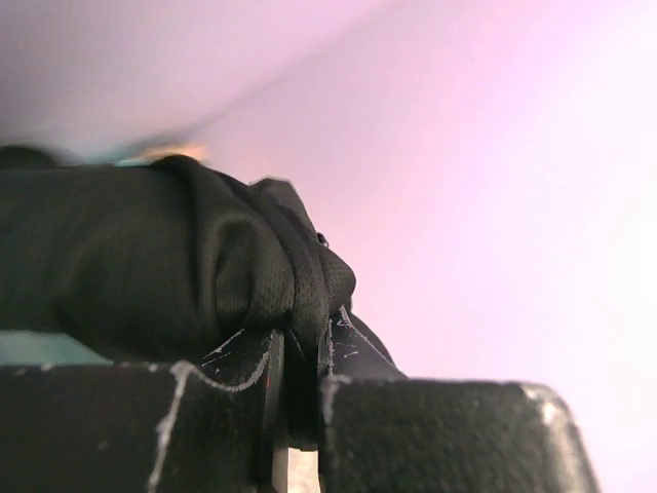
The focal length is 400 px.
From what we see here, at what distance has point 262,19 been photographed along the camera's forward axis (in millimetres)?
337

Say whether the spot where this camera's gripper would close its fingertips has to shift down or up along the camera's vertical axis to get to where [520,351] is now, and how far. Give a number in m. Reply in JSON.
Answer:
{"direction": "down", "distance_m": 0.138}

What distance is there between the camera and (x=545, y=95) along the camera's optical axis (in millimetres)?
466

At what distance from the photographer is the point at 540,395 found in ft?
0.110

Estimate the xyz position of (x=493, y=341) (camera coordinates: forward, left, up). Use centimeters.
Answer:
(61.7, -25.6, -14.2)

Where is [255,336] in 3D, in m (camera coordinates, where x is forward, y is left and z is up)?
(0.097, 0.017, -0.021)

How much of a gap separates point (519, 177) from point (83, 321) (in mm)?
514

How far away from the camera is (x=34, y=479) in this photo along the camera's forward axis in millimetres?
29

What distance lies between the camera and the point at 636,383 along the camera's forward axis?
0.554 meters

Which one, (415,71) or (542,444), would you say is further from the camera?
(415,71)

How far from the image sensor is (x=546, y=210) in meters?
0.514

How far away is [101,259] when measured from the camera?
5.40 inches

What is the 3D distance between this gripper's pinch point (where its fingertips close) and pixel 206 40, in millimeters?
272

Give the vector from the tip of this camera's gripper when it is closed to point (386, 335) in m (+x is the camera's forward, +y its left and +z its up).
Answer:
(0.545, -0.109, -0.131)

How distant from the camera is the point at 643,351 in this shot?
1.752ft

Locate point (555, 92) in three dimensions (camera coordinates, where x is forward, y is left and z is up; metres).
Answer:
(0.461, -0.265, 0.181)

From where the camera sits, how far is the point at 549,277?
54.6 cm

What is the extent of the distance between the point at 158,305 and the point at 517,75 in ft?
1.624

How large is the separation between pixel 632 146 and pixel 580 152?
0.167 ft

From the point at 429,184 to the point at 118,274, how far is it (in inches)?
19.22

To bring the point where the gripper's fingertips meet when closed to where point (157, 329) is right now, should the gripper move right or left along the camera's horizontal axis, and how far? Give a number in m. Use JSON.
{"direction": "left", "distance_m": 0.048}

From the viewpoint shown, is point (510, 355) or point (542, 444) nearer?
point (542, 444)

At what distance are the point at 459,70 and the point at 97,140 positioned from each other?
1.421ft

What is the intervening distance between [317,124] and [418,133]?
149 millimetres

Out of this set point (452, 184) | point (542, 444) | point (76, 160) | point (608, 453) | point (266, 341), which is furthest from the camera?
point (608, 453)

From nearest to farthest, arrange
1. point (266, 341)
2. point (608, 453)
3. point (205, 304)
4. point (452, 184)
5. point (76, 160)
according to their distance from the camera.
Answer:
point (266, 341) < point (205, 304) < point (76, 160) < point (452, 184) < point (608, 453)

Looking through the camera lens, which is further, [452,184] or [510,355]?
[510,355]
